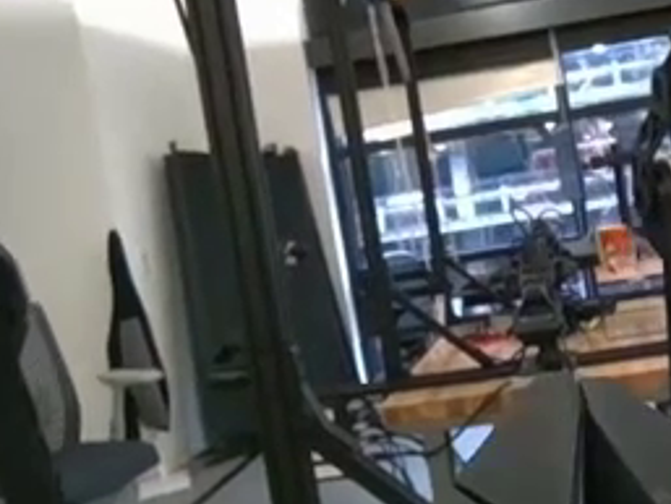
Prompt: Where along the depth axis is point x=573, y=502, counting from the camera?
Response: around 7.1 cm

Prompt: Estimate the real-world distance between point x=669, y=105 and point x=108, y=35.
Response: around 430.6 cm

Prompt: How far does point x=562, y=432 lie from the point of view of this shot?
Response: around 8.4 cm

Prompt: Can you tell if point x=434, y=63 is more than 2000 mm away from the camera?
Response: yes

